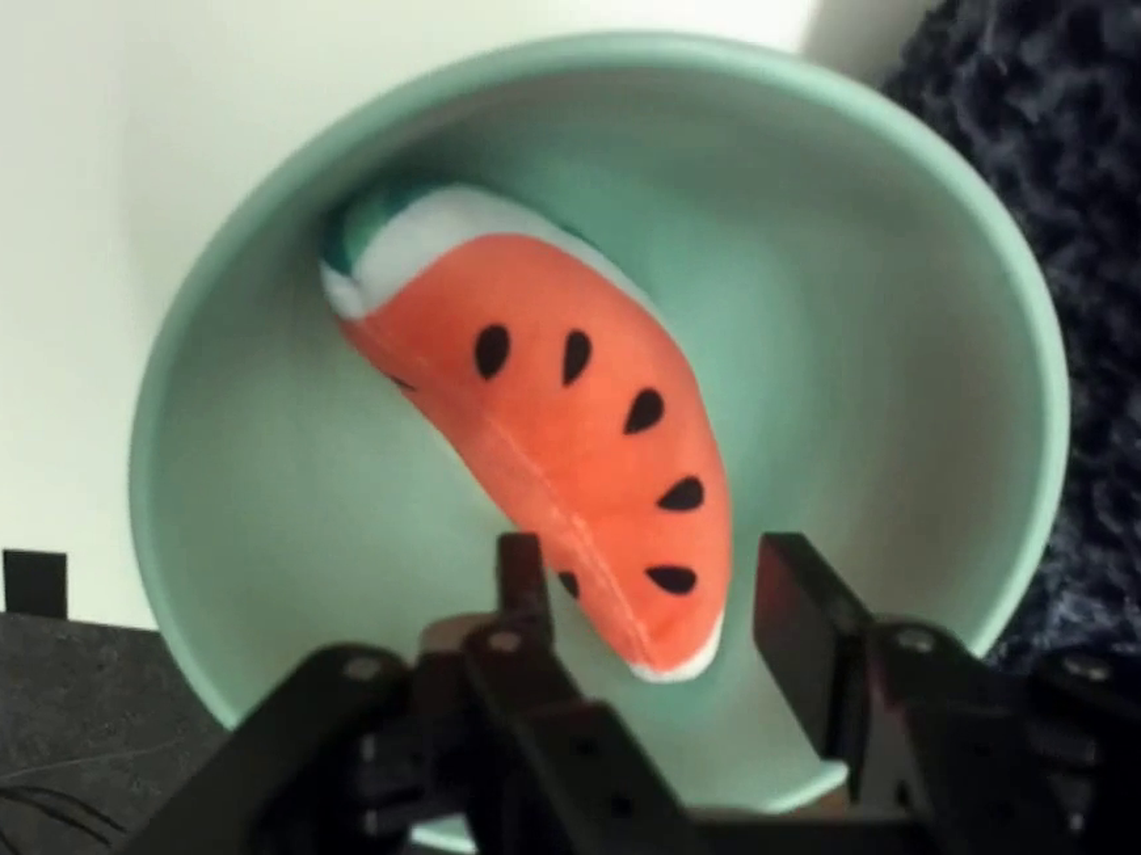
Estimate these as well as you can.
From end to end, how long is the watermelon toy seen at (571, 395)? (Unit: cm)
Estimated 10.4 cm.

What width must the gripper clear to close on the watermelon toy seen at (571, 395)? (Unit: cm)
Looks like 5.0 cm.

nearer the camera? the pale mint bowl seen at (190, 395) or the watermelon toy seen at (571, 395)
The pale mint bowl sits closer.

